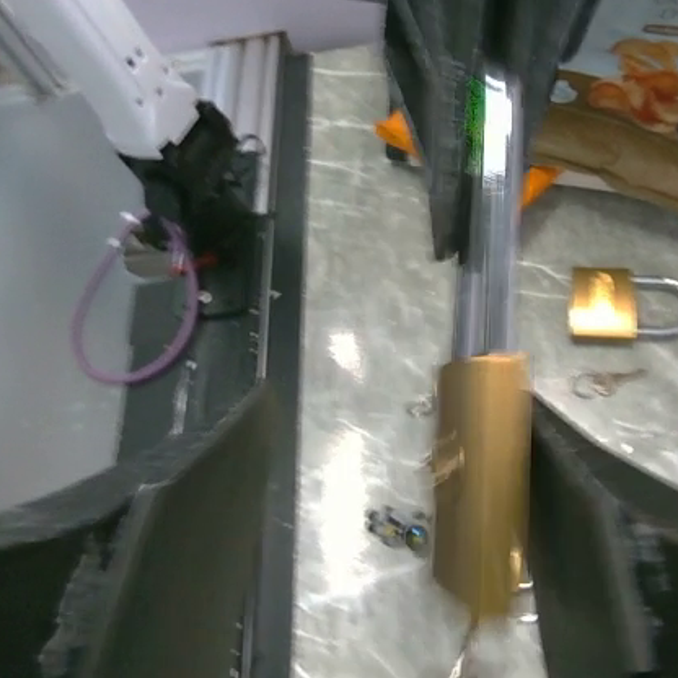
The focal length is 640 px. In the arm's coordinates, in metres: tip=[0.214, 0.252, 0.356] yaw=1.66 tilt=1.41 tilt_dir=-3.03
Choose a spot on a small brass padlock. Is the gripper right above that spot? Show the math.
Small brass padlock: pixel (603, 303)
Where the gripper would land: (474, 601)
Error right in the picture ≈ 0.115 m
Error up in the picture ≈ 0.223 m
Picture right, in the arm's axes = (cos(yaw), sin(yaw)) = (cos(1.66), sin(1.66)) = (-0.089, 0.996)
Picture up, in the arm's axes = (-sin(yaw), cos(yaw)) = (-0.996, -0.089)
Move = error right · picture right + error up · picture up = 0.115 · (-0.089, 0.996) + 0.223 · (-0.996, -0.089) = (-0.232, 0.095) m
Target = tip + move = (0.214, 0.252) + (-0.232, 0.095) = (-0.018, 0.347) m
Length of the move = √((-0.232)² + 0.095²) = 0.251 m
Lined up (within 0.02 m)? 0.251 ≥ 0.02, so no
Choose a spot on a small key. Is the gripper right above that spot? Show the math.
Small key: pixel (592, 385)
Where the gripper would land: (474, 601)
Error right in the picture ≈ 0.100 m
Error up in the picture ≈ 0.159 m
Picture right, in the arm's axes = (cos(yaw), sin(yaw)) = (cos(1.66), sin(1.66)) = (-0.089, 0.996)
Picture up, in the arm's axes = (-sin(yaw), cos(yaw)) = (-0.996, -0.089)
Move = error right · picture right + error up · picture up = 0.100 · (-0.089, 0.996) + 0.159 · (-0.996, -0.089) = (-0.167, 0.085) m
Target = tip + move = (0.214, 0.252) + (-0.167, 0.085) = (0.047, 0.337) m
Length of the move = √((-0.167)² + 0.085²) = 0.187 m
Lined up (within 0.02 m)? 0.187 ≥ 0.02, so no
